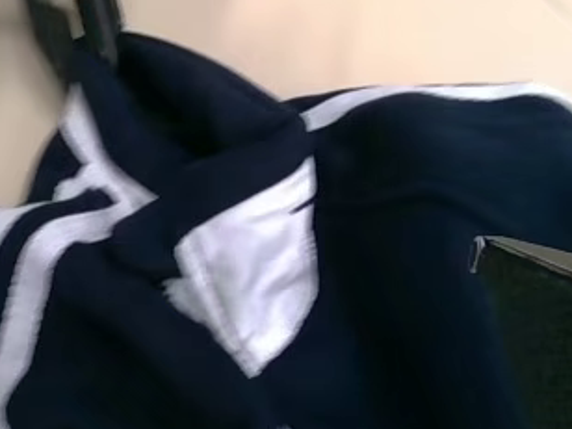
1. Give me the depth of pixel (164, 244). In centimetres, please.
It's about 24.0 cm away.
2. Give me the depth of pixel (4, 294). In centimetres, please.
I'd say 21.2 cm.
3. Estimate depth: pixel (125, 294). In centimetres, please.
Roughly 21.6 cm from the viewpoint.
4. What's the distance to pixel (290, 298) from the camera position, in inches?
9.3 in.
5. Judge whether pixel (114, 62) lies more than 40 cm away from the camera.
No.
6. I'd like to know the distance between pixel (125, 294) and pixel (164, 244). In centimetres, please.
roughly 2.9 cm
